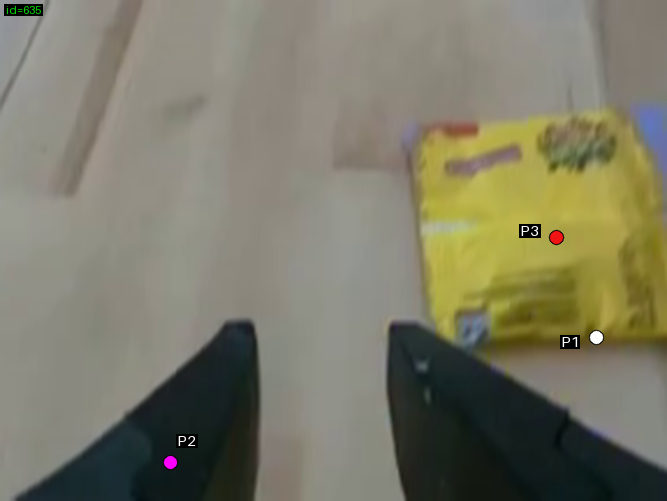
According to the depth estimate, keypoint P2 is 6.5 centimeters from the camera.
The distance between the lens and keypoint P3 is 21.1 centimeters.
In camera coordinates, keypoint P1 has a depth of 20.4 centimeters.
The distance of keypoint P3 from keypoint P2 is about 16.6 centimeters.
